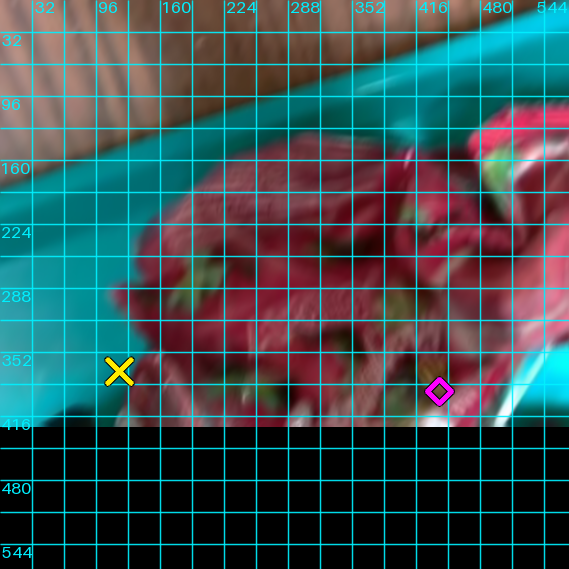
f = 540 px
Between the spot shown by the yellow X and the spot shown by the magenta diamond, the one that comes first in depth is the spot shown by the magenta diamond.
